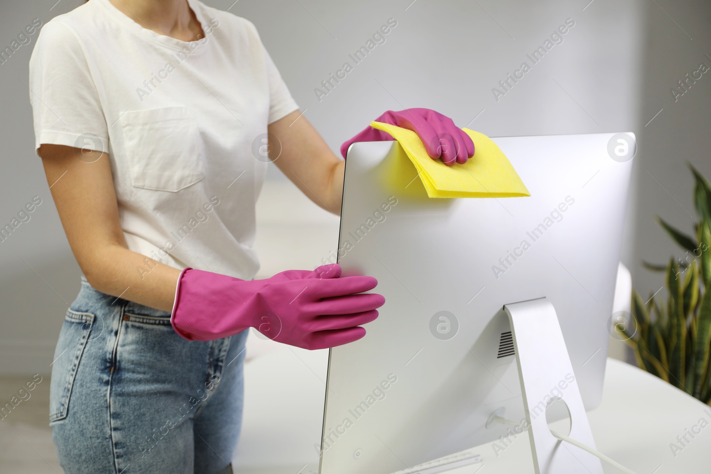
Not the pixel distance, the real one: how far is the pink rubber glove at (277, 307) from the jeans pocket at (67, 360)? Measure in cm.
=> ~35.8 cm.
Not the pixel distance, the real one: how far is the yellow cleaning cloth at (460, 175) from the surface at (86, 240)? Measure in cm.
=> ~52.6 cm.
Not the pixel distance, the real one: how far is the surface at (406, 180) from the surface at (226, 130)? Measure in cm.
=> ~45.2 cm.
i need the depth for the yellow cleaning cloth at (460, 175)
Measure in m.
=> ~0.748 m.
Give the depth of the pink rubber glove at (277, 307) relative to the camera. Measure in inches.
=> ~32.1 in.
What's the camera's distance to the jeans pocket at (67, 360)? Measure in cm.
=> ~95.1 cm.
